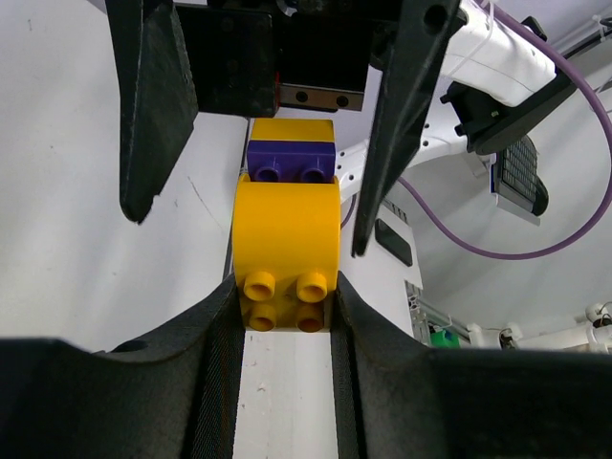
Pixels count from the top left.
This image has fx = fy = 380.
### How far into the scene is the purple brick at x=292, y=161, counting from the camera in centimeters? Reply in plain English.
The camera is 12.4 cm from the purple brick at x=292, y=161.

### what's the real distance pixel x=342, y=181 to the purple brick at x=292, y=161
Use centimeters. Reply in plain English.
That's roughly 37.4 cm.

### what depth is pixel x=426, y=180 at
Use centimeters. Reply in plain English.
107.4 cm, roughly.

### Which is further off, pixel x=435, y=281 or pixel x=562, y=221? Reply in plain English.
Pixel x=435, y=281 is further away.

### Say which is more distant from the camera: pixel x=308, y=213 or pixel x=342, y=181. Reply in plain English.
Pixel x=342, y=181 lies farther out.

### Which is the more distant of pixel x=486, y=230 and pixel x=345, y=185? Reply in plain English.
Pixel x=486, y=230, by depth.

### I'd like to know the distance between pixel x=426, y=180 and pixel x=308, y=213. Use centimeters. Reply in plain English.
approx 103.7 cm

